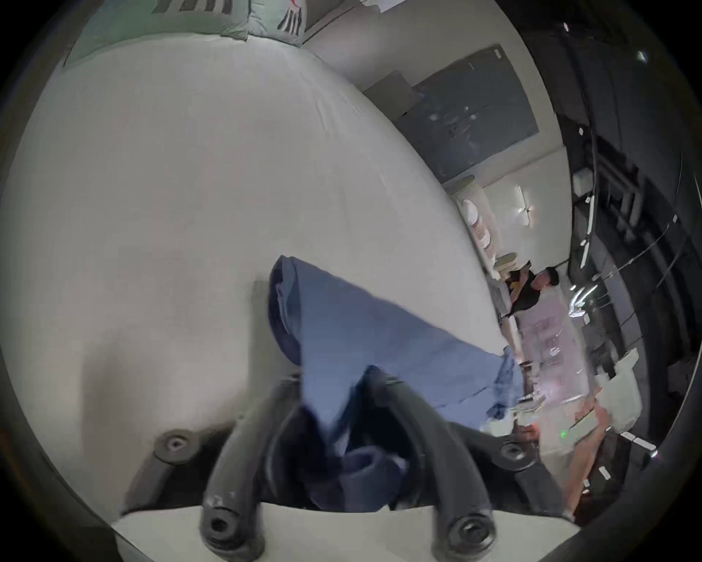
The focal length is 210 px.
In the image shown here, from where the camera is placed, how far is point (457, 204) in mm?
2615

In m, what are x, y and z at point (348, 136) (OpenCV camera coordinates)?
(-0.005, -0.263, 0.322)

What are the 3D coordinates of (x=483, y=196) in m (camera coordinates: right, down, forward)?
(2.078, -1.326, 2.671)

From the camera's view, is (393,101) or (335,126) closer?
(335,126)

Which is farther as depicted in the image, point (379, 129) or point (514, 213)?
point (514, 213)

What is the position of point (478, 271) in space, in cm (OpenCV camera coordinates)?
(64.1, -4.5, 92.8)

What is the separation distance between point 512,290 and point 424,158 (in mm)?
2097

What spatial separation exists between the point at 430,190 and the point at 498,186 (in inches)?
119.16

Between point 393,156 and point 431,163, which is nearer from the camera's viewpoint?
point 393,156

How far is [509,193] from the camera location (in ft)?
8.706

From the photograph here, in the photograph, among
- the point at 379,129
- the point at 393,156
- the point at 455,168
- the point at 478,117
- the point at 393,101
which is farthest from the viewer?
the point at 455,168

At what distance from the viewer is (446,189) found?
2.824 m

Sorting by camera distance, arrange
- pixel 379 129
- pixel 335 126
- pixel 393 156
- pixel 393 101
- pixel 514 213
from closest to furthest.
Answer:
pixel 335 126
pixel 393 156
pixel 379 129
pixel 393 101
pixel 514 213

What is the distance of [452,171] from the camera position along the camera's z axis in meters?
2.598

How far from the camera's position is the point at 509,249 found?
12.277ft

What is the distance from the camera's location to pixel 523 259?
12.913 feet

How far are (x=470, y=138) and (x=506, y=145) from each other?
2.026 ft

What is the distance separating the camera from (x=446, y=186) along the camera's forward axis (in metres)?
2.841

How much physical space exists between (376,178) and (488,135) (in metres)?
3.088

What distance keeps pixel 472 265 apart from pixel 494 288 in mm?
994

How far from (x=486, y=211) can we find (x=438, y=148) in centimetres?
132.8

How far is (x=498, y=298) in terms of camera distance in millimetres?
1577

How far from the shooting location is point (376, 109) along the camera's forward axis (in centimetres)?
82.9
